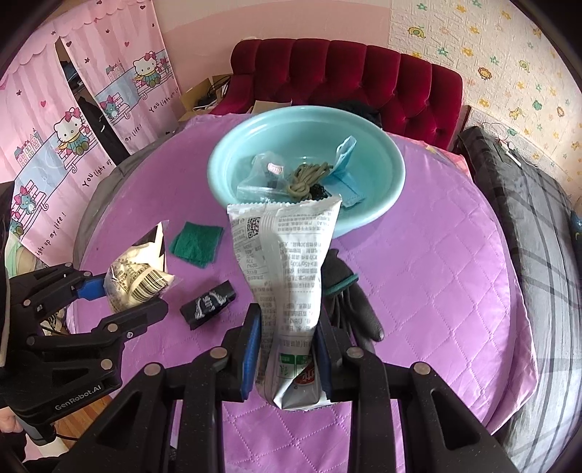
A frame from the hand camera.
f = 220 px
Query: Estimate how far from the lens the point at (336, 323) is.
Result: About 9.2 inches.
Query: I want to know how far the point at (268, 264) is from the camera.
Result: About 4.6 inches.
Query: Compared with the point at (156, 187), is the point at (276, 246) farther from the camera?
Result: No.
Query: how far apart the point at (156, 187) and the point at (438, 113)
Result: About 48.7 inches.
